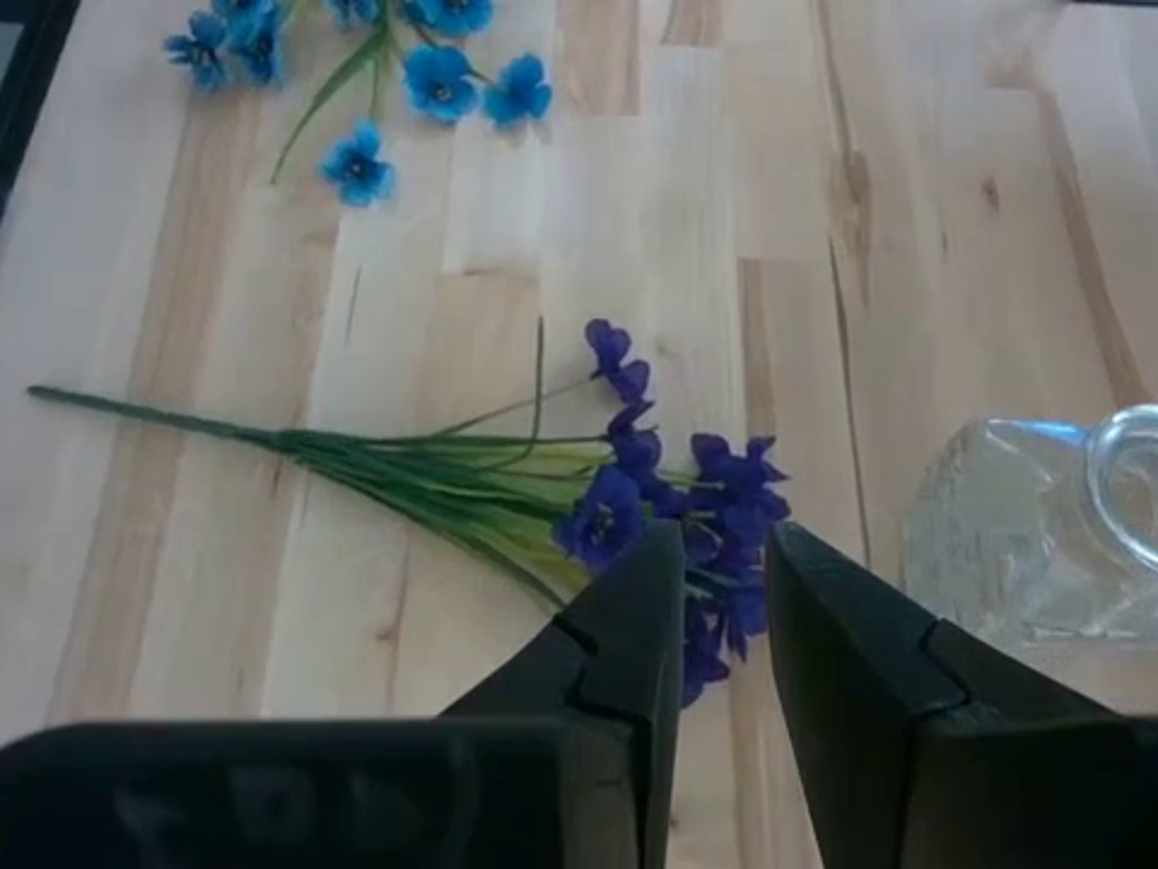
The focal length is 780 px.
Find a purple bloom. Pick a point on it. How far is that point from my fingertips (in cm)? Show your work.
Where the fingertips would meet: at (742, 563), depth ≈ 10.9 cm
Purple bloom: at (609, 339), depth ≈ 32.6 cm
Forward = object depth − fingertip depth = 32.6 − 10.9 = 21.7 cm
Right of the fingertips ≈ -3.4 cm
Down from the fingertips ≈ -5.6 cm
Distance = √(forward² + right² + down²) = √(21.7² + (-3.4)² + (-5.6)²) = 22.7 cm
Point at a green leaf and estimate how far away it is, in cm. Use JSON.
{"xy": [367, 51], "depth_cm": 37.1}
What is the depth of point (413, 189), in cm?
35.3
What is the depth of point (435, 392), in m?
0.32
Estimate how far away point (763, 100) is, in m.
0.39
